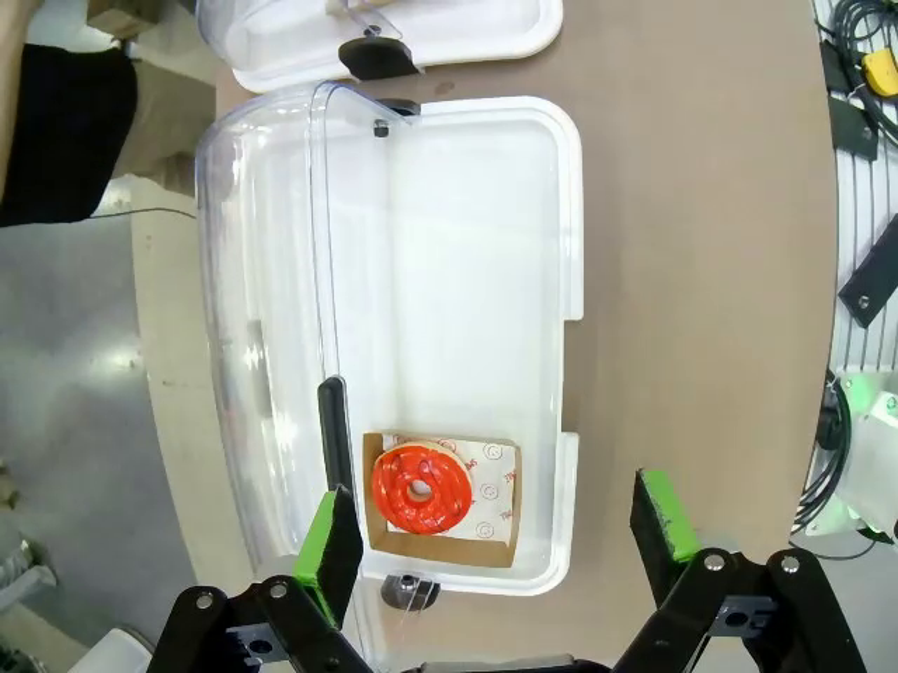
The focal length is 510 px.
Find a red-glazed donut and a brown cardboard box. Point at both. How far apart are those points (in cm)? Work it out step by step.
Red-glazed donut: pixel (425, 515), depth ≈ 44.9 cm
Brown cardboard box: pixel (435, 547), depth ≈ 46.8 cm
Offset across the image ≈ 4.1 cm
Depth offset = 46.8 − 44.9 = 1.9 cm
Distance = √(offset across the image² + depth offset²) = √(4.1² + 1.9²) = 4.5 cm
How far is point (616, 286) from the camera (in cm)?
40.9
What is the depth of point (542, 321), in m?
0.421
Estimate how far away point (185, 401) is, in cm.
161.3
